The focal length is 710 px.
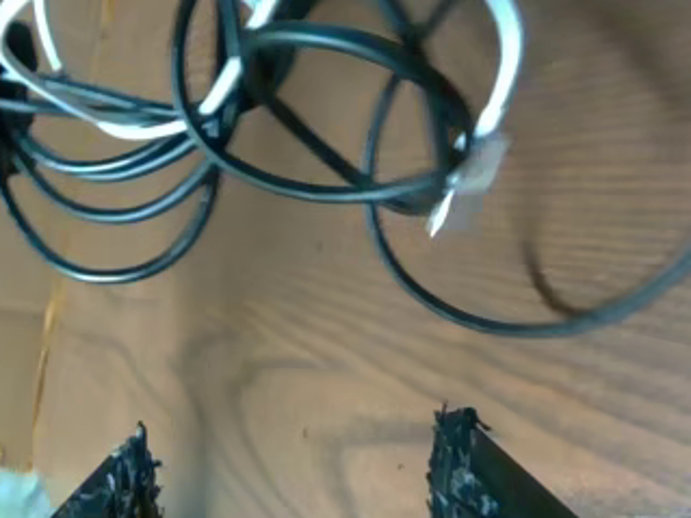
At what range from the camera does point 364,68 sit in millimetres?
348

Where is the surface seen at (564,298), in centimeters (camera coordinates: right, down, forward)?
(6.8, 1.2, 23.0)

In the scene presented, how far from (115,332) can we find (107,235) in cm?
12.9

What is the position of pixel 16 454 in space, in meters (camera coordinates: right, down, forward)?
(-0.444, 0.263, 0.910)

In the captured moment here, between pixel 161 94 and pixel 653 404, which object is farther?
pixel 161 94

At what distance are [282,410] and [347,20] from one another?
0.681 ft

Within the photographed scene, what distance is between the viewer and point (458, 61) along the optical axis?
28.9cm

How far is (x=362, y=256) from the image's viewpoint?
0.33 meters

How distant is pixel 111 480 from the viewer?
0.08 m

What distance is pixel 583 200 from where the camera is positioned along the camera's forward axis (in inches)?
9.03

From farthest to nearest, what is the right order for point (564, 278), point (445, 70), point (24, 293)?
1. point (24, 293)
2. point (445, 70)
3. point (564, 278)

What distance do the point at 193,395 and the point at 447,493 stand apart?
0.41 meters

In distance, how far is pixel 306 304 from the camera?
362mm

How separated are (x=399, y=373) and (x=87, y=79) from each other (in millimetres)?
787

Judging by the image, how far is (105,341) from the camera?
2.221ft

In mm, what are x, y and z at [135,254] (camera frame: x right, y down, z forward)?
(-195, -4, 634)

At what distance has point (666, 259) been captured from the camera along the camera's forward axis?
203mm

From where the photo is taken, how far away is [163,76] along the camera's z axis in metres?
0.65

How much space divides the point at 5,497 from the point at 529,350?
2.930ft

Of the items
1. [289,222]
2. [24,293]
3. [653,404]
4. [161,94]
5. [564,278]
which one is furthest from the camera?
[24,293]

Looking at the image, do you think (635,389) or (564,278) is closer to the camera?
(635,389)

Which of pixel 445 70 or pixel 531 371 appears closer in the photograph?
pixel 531 371

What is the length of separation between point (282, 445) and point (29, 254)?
2.185 ft
